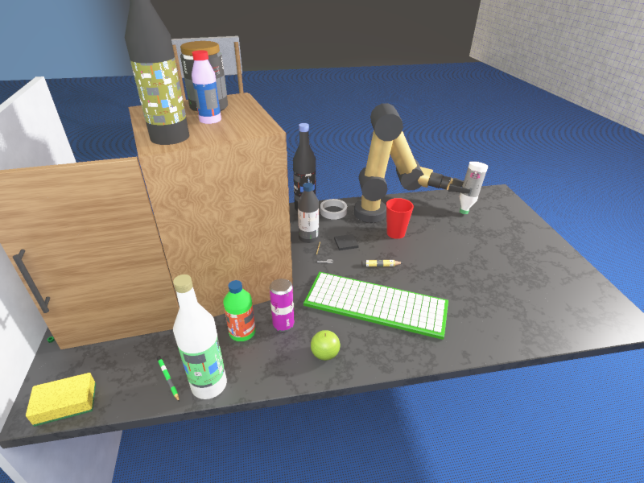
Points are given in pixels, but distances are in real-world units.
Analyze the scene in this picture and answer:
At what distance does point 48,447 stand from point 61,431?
23.4 centimetres

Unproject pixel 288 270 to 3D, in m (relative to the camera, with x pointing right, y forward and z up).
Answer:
(-0.086, 1.078, -0.074)

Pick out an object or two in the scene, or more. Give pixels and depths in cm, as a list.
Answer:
- pen (167, 377): 90.8 cm
- bottle (303, 164): 134.0 cm
- cup (398, 218): 127.9 cm

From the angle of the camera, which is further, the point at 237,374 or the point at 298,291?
the point at 298,291

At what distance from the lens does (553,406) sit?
1.543 m

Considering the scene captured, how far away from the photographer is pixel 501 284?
116.9 cm

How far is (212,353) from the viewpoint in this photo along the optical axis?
0.813 meters

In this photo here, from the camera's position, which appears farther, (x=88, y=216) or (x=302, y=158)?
(x=302, y=158)

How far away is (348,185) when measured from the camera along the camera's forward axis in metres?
2.848

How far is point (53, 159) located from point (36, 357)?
0.533 metres

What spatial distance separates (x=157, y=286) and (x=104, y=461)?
731 millimetres

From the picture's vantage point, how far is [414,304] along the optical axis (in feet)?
3.557

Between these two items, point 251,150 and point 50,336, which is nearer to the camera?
point 251,150

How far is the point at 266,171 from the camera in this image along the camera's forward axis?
89.1 cm

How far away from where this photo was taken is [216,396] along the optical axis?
2.898 feet

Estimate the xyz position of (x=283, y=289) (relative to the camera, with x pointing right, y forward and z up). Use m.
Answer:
(-0.087, 0.952, -0.109)

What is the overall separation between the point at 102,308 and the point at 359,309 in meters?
0.599

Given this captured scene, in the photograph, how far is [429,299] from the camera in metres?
1.097
